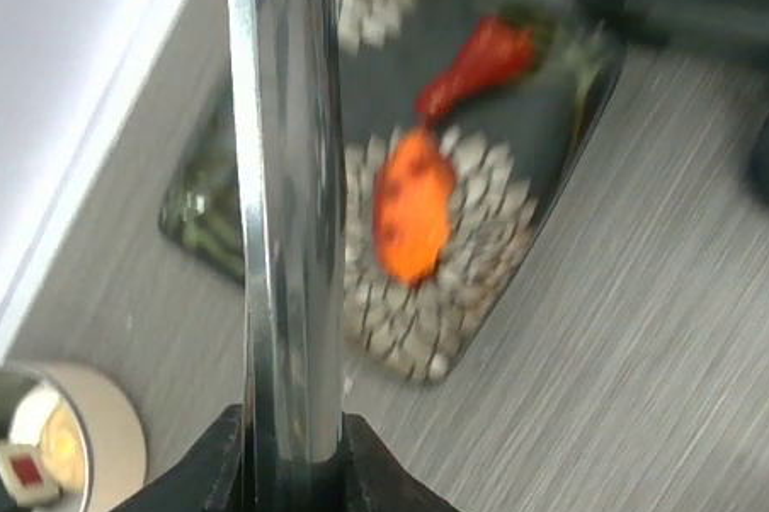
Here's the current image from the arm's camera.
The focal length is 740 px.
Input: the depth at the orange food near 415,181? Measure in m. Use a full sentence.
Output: Along the camera's viewing axis, the orange food near 415,181 is 0.371 m out.
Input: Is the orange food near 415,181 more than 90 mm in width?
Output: no
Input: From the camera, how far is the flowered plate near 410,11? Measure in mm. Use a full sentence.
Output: From the lens, the flowered plate near 410,11 is about 384 mm away.
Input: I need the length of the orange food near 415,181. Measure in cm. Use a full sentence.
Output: In real life, the orange food near 415,181 is about 8.0 cm long.
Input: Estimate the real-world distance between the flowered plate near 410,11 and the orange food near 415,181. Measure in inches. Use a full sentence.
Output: The Euclidean distance from the flowered plate near 410,11 to the orange food near 415,181 measures 3.7 in.
